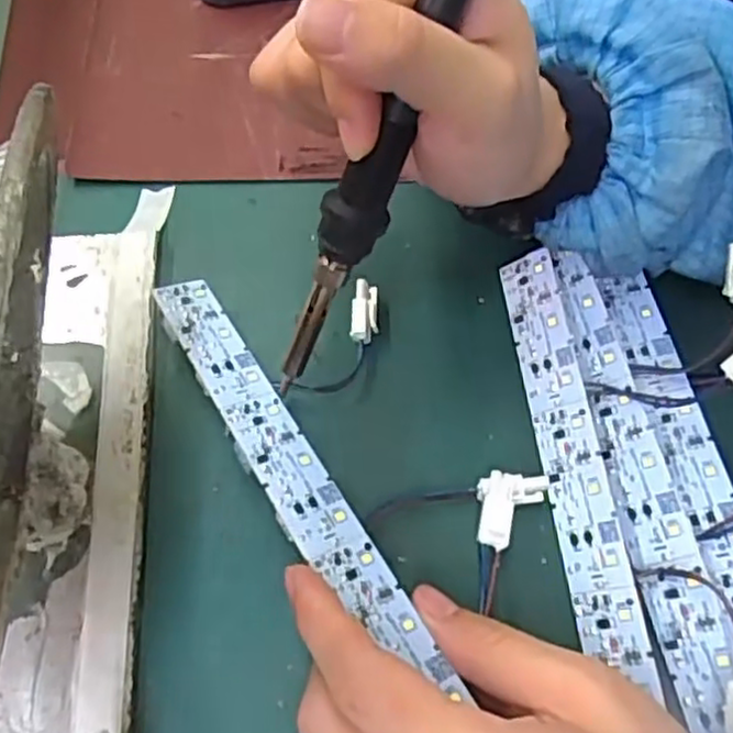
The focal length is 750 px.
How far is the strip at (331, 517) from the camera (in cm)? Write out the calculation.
Edges: (183, 283), (452, 698)
Real span ≈ 17.9 cm
Apparent span = √((452 − 183)² + (698 − 283)²) = 495 px
Distance = focal length × real span / apparent span = 750 × 17.9 / 495 = 27.1 cm
